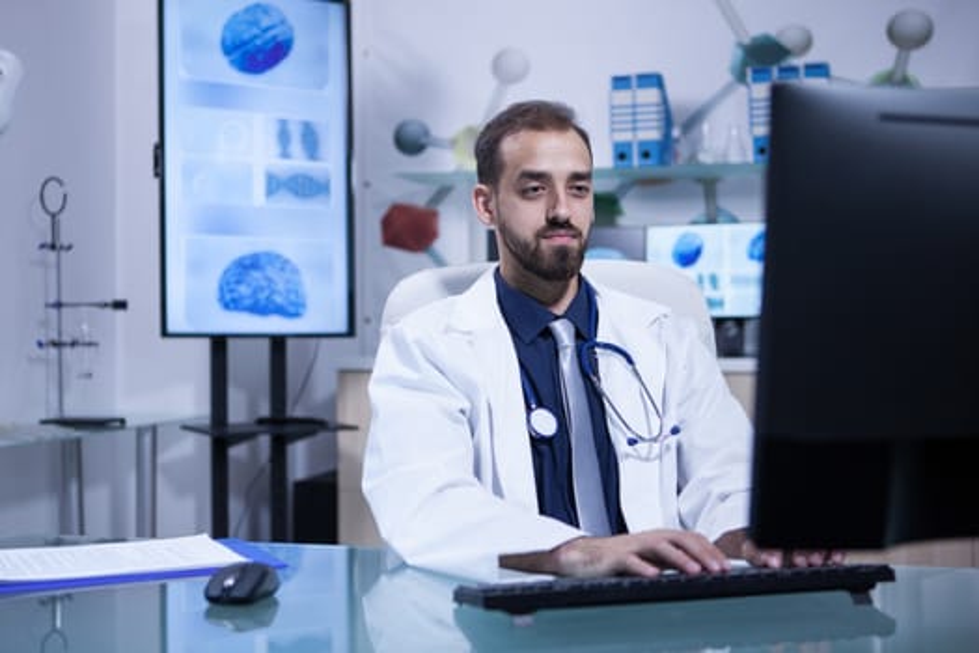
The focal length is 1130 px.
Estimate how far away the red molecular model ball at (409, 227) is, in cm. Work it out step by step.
Edges: (380, 227), (439, 227)
Real span ≈ 20.2 cm
Span in the image = 439 − 380 = 59 px
Depth = focal length × real span / span in the image = 1130 × 20.2 / 59 = 386.9 cm
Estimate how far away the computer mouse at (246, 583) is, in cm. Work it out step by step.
Edges: (203, 593), (279, 578)
Real span ≈ 6.8 cm
Span in the image = √((279 − 203)² + (593 − 578)²) = 77 px
Depth = focal length × real span / span in the image = 1130 × 6.8 / 77 = 99.8 cm
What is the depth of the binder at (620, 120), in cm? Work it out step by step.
Edges: (622, 75), (622, 167)
Real span ≈ 27.7 cm
Span in the image = 167 − 75 = 92 px
Depth = focal length × real span / span in the image = 1130 × 27.7 / 92 = 340.2 cm
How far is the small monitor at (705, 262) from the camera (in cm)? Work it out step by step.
Edges: (645, 258), (763, 258)
Real span ≈ 34.6 cm
Span in the image = 763 − 645 = 118 px
Depth = focal length × real span / span in the image = 1130 × 34.6 / 118 = 331.3 cm
